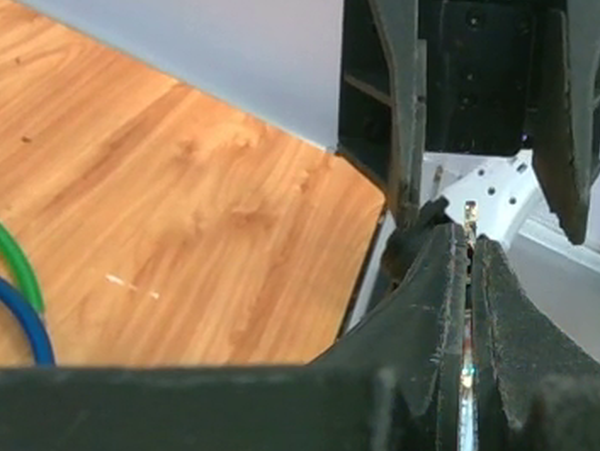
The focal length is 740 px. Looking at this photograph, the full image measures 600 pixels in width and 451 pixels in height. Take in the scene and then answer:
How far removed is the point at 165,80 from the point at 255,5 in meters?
0.133

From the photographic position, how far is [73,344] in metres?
0.575

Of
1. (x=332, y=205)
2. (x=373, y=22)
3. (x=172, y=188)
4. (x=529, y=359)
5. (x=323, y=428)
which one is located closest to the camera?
(x=323, y=428)

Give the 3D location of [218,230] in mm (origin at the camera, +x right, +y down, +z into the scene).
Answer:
(-70, 3, 703)

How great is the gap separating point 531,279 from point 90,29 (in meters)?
0.602

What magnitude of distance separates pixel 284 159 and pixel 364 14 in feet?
1.973

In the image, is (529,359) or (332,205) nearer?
(529,359)

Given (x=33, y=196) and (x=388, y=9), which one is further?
(x=33, y=196)

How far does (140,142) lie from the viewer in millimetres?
757

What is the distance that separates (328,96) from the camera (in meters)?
0.900

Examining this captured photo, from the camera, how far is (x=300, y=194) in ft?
2.560

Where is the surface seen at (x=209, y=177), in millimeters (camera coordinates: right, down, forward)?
(-83, -48, 750)

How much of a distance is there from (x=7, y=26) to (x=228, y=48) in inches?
8.88

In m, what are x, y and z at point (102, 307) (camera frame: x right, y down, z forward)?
(-0.142, 0.059, 0.604)

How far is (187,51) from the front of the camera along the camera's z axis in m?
0.918

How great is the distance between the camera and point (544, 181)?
197 mm

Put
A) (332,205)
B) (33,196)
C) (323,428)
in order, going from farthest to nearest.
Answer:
(332,205)
(33,196)
(323,428)

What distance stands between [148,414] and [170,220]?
0.664m

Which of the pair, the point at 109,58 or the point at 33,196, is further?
the point at 109,58

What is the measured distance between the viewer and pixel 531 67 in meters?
0.218

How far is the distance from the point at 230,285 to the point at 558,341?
583 mm

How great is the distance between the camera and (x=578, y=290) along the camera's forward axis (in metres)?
0.826

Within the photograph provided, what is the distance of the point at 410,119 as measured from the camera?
18.3 cm
